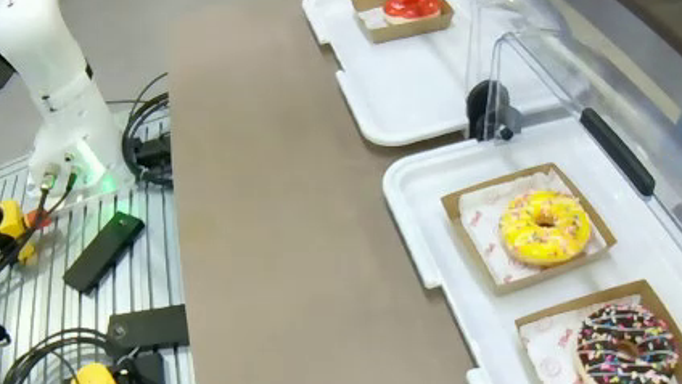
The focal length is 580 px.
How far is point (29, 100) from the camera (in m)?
2.55
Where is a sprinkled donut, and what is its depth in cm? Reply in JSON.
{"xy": [628, 355], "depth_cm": 47.9}
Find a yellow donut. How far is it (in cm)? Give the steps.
Location: (544, 227)
Edge pixels: (501, 228), (589, 228)
Span in the image = 589 − 501 = 88 px
Actual span ≈ 9.2 cm
Distance from the camera = focal length × actual span / span in the image = 580 × 9.2 / 88 = 60.6 cm
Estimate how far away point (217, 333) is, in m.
0.57
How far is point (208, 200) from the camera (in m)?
0.69
